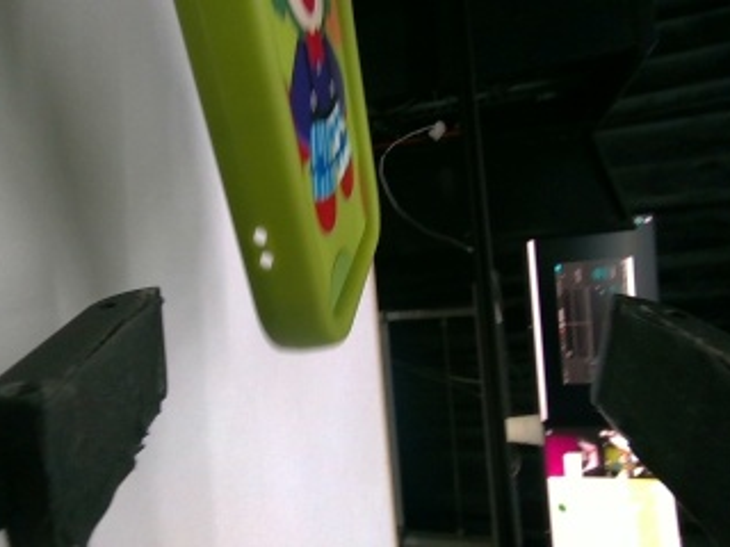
Quick one: pixel (628, 276) nearer the lens than pixel (165, 28)? Reply YES or NO.
NO
Which is further off, pixel (539, 238) or pixel (181, 174)? Answer in a sentence.
The farther one is pixel (539, 238).
What's the z-distance of pixel (687, 197) from the camera? Answer in a sentence.
It's 1.70 metres away.
Of pixel (591, 258) and pixel (96, 176), which is a longer way from the camera? Answer in a sentence.
Pixel (591, 258) is further away.
How far is pixel (628, 276) to pixel (539, 238)? Answer in a sentence.
The distance is about 0.24 metres.
So how far is pixel (181, 174) from pixel (96, 176)? Answer in a sentence.
It's about 0.04 metres.
Distance from pixel (591, 258) to pixel (687, 197)? Tell me briefly.
~0.64 metres
